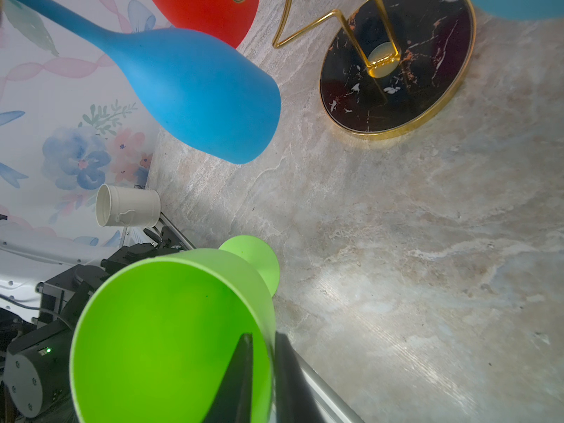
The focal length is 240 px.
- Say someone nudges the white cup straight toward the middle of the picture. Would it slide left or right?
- Right
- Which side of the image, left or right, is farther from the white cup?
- Right
